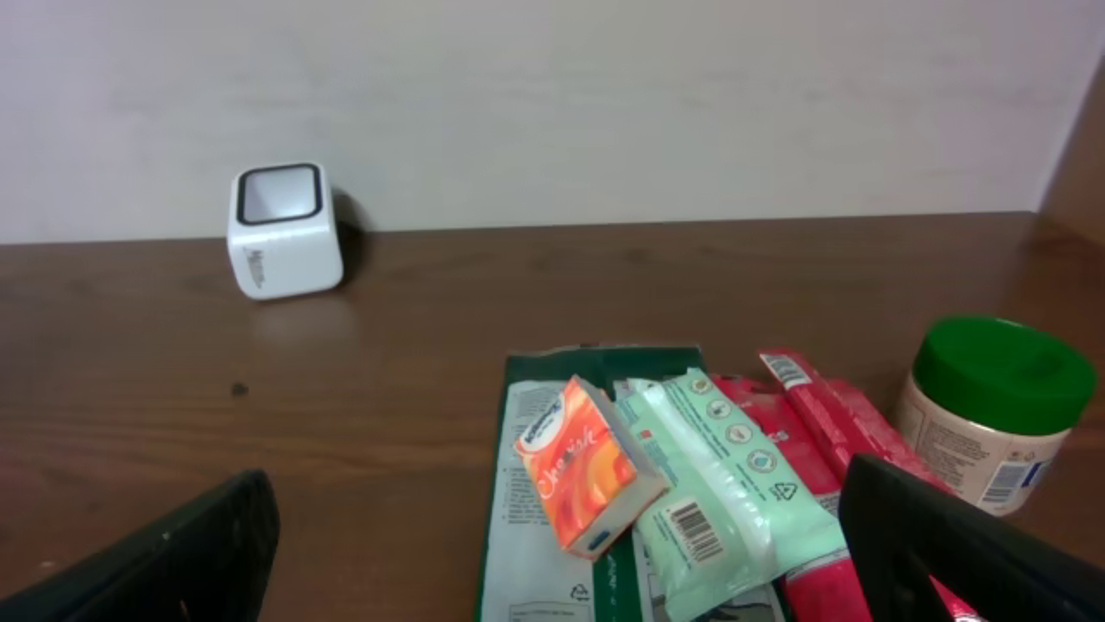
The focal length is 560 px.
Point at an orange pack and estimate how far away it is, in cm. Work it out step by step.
Position in the image: (584, 465)
Edges: (543, 413), (624, 529)
Apparent span = √((624 − 543)² + (529 − 413)²) = 141 px
True span ≈ 7.0 cm
Depth = focal length × true span / apparent span = 560 × 7.0 / 141 = 27.8 cm
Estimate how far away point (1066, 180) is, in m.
0.57
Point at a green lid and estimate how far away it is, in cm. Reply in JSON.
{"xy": [997, 412], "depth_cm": 24.8}
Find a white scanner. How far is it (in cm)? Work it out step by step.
Position in the image: (280, 232)
Edges: (228, 238), (335, 223)
Apparent span = √((335 − 228)² + (238 − 223)²) = 108 px
True span ≈ 8.6 cm
Depth = focal length × true span / apparent span = 560 × 8.6 / 108 = 44.6 cm
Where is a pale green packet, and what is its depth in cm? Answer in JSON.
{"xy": [726, 493], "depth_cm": 25.1}
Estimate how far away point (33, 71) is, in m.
0.53
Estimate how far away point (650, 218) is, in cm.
61.0
